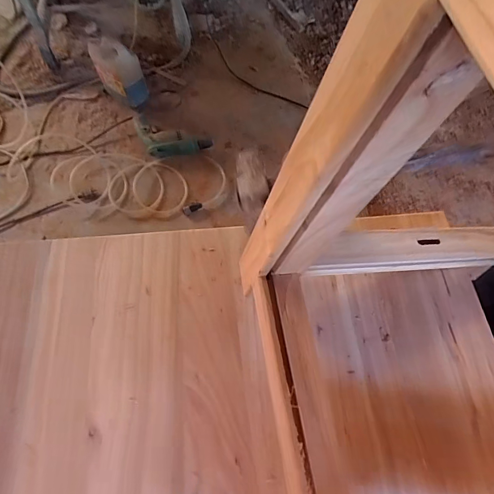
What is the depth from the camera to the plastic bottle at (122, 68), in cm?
116.4
